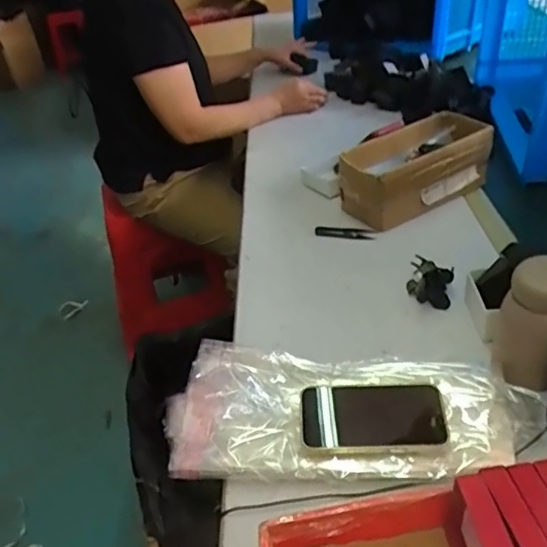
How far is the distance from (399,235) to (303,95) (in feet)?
2.363

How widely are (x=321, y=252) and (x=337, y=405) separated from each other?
1.229ft

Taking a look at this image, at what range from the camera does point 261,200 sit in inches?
40.93

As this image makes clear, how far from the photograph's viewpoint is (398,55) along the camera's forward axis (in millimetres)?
1675

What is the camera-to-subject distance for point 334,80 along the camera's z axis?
1.627m

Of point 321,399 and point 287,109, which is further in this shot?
point 287,109

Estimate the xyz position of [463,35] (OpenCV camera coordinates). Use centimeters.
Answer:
(61.6, -76.9, 177.4)

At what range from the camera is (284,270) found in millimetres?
904

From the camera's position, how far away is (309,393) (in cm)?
60.3

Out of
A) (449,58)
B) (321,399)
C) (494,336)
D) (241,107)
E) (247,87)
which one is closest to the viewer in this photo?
(321,399)

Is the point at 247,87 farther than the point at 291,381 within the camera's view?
Yes

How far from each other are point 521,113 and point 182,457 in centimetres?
117.1

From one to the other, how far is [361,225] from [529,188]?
1.068 ft

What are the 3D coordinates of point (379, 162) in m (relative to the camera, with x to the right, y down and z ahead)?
(0.191, -0.201, 0.994)

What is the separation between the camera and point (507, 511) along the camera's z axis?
421mm

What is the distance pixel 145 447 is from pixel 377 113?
102.3cm

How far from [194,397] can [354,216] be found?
51.1 centimetres

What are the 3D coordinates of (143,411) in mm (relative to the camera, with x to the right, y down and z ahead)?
(-243, 259, 1029)

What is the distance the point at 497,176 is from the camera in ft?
3.736

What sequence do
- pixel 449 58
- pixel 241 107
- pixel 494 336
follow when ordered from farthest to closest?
pixel 449 58 > pixel 241 107 > pixel 494 336

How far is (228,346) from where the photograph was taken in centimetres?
65.1

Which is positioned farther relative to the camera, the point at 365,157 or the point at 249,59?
the point at 249,59

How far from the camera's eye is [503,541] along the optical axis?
1.318ft
